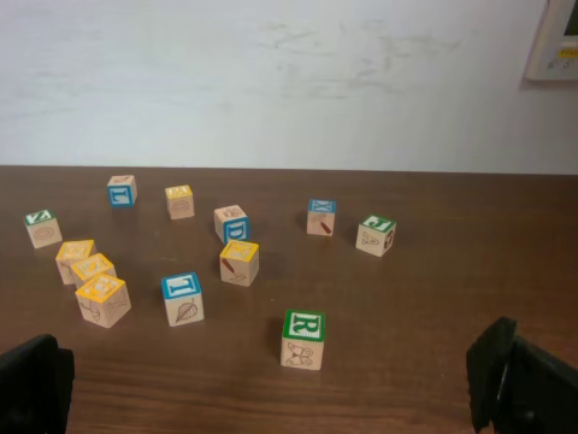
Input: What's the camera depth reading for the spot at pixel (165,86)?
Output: I'd estimate 57.4 centimetres.
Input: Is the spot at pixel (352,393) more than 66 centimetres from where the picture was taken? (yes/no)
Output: no
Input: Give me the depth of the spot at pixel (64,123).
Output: It's about 59.7 centimetres away.
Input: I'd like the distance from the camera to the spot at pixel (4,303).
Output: Maybe 34.5 centimetres.
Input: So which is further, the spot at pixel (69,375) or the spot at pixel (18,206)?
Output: The spot at pixel (18,206) is the farther one.
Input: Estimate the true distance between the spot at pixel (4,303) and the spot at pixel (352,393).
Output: roughly 32.3 centimetres
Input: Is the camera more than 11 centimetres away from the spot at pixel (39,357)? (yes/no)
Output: no
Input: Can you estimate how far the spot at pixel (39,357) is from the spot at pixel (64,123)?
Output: About 63.2 centimetres, straight-line.
